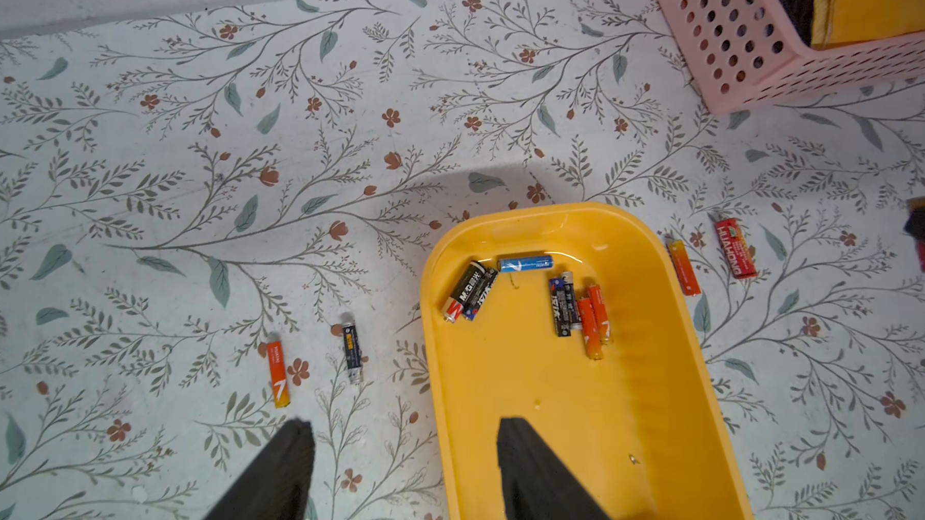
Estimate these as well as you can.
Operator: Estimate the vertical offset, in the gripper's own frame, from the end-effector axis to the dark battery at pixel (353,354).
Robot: The gripper's vertical error to the dark battery at pixel (353,354), expressed in its own frame, is 3.7 inches down.
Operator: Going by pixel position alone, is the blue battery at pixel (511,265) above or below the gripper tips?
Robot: The blue battery at pixel (511,265) appears above the gripper tips in the picture.
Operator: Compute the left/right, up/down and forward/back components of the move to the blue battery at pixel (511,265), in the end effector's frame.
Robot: The gripper should go 3.0 inches to the right, 1.9 inches down and 6.7 inches forward.
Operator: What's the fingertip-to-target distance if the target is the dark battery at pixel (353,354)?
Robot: The gap is 6.5 inches.
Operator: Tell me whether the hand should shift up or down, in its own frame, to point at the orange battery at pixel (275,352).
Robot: Move down.
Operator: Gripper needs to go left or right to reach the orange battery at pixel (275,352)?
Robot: Left.
